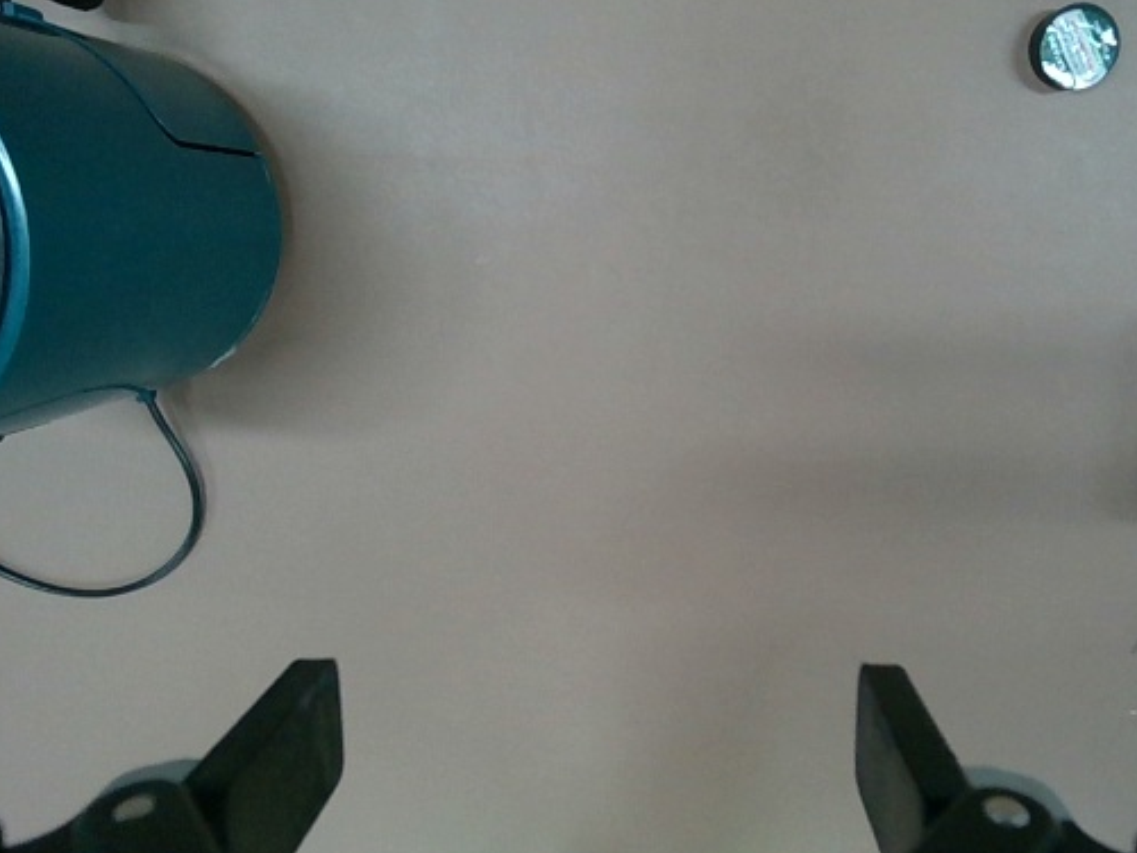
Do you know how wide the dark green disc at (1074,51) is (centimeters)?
About 5.9 centimeters across.
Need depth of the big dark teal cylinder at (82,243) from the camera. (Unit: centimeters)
That's 40.1 centimeters.
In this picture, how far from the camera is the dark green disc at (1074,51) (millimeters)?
That's 573 millimeters.
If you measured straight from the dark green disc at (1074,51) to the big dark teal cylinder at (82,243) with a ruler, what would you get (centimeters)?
Around 58.7 centimeters.
